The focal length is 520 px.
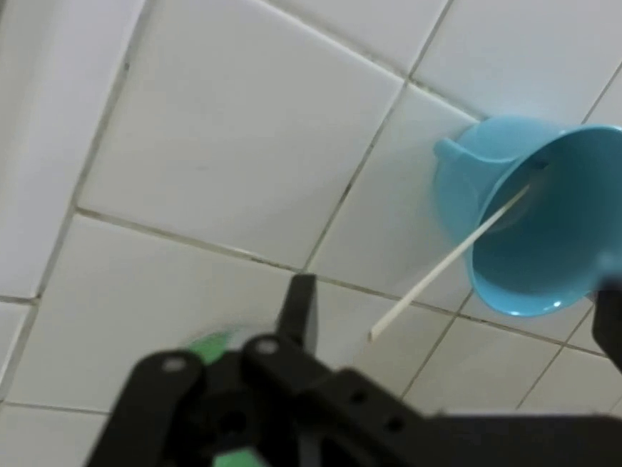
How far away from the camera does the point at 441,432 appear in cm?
7.9

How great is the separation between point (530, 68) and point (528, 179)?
62mm

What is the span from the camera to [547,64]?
26.0cm

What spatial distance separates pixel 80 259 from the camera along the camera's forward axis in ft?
0.810

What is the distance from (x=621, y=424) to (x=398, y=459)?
0.149 feet

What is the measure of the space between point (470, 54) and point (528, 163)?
0.073m

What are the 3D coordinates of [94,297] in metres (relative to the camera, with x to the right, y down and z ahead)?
(-0.102, 0.030, 0.259)

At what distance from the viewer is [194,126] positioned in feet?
0.758

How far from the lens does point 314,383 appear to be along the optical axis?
96 mm

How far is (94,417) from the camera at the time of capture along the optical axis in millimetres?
293

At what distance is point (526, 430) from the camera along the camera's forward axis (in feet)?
0.290

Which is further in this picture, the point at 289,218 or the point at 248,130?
the point at 289,218

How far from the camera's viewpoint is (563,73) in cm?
26.5

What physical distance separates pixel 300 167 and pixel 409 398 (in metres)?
0.194

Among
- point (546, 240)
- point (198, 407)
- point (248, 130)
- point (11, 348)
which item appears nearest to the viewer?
point (198, 407)

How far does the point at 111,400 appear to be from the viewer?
0.290 metres

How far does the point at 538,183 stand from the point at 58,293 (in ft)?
0.832

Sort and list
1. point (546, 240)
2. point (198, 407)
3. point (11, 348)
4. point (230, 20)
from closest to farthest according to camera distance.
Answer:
point (198, 407)
point (230, 20)
point (11, 348)
point (546, 240)

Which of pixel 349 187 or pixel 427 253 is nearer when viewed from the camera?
pixel 349 187

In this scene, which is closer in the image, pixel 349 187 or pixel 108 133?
pixel 108 133

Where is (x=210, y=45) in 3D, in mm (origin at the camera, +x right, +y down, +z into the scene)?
(-40, -76, 217)

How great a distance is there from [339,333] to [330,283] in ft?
0.125

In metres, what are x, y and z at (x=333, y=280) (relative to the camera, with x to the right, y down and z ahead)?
(0.013, 0.026, 0.292)
